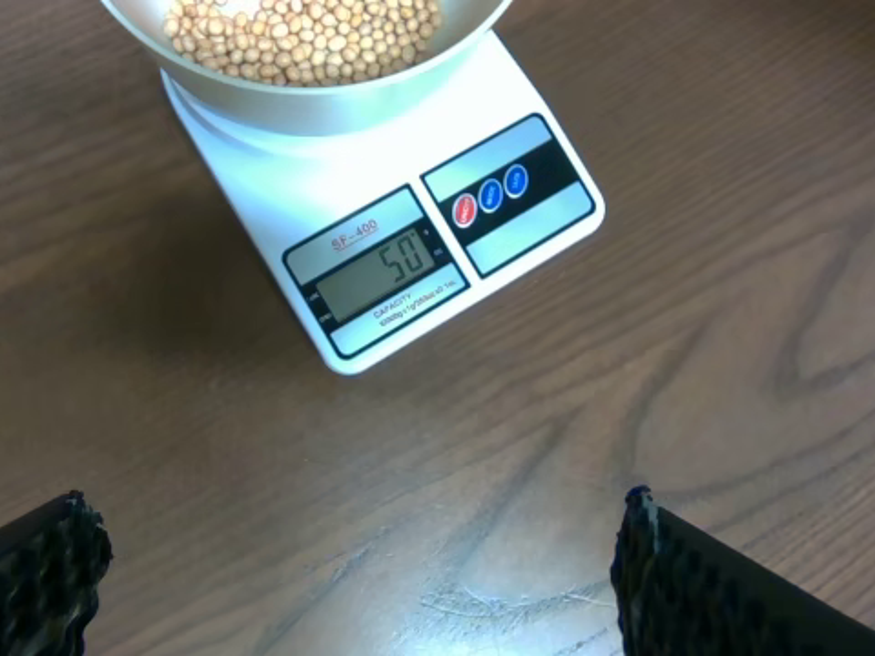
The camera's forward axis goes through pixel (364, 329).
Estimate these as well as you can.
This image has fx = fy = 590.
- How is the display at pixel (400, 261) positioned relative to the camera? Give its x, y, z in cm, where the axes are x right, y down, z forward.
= (1.5, -3.1, 26.9)
